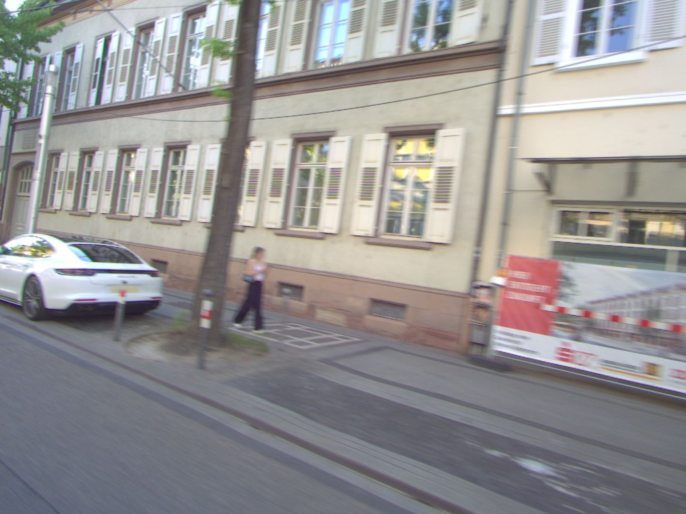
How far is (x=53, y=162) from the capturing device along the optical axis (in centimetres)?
1975

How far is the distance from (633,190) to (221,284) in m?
6.79

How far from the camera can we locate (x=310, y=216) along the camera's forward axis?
447 inches

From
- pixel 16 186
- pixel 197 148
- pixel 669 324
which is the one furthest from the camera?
pixel 16 186

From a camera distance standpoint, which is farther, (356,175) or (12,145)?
(12,145)

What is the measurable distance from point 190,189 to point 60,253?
6.64 m

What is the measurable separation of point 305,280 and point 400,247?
274cm

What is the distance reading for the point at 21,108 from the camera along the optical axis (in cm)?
2180

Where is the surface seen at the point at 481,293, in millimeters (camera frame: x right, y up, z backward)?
(2725, -694, -8186)

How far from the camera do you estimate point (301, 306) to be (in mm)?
10742

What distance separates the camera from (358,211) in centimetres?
1014

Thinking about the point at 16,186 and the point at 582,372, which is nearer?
the point at 582,372

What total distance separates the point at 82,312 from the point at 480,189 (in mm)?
7549

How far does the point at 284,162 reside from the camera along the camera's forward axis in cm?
1158

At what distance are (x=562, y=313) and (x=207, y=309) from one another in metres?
5.70

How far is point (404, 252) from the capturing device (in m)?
9.40

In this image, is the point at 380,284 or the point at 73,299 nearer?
the point at 73,299

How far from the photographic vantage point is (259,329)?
8.10m

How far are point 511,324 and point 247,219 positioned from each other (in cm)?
776

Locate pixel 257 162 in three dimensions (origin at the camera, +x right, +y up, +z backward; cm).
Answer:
(-242, 258, -1222)

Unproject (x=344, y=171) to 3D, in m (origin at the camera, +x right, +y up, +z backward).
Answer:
(0.06, 2.02, -10.42)

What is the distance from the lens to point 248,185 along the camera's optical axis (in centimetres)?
1228

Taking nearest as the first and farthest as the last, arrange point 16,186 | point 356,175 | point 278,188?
point 356,175 → point 278,188 → point 16,186
